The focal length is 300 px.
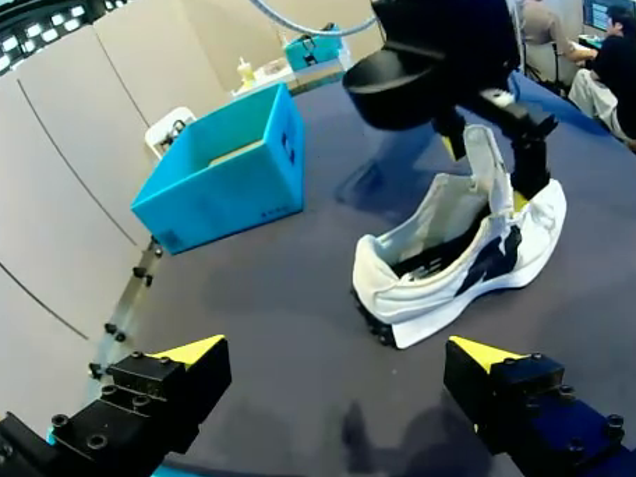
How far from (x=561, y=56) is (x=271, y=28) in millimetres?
2157

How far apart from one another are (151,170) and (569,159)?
2.608m

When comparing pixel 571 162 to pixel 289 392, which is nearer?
pixel 289 392

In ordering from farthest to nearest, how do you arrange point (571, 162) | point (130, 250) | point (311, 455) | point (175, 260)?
point (130, 250) → point (175, 260) → point (571, 162) → point (311, 455)

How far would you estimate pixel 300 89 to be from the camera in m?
1.963

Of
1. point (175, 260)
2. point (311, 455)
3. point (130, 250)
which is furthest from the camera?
point (130, 250)

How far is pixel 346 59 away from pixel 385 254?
164.8cm

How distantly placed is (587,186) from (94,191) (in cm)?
241.2

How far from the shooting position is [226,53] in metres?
2.158

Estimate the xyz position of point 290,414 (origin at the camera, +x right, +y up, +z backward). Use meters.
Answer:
(-0.032, -0.189, -0.276)

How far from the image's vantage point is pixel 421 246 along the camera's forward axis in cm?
29.7

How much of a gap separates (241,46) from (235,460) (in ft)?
8.864

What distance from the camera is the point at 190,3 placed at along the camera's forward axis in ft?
5.902

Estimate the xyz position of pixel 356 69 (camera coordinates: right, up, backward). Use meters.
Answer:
(0.023, 0.109, -0.167)

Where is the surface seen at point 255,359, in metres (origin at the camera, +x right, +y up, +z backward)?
(-0.078, -0.149, -0.339)

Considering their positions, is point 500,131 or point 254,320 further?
point 500,131

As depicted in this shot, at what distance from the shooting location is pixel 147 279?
77.67 inches

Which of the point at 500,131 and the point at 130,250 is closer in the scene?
the point at 500,131

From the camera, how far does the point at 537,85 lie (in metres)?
0.522

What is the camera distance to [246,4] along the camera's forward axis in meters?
1.799

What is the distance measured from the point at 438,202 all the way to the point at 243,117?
627 mm

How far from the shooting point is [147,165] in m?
2.112

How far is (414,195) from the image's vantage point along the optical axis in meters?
0.426
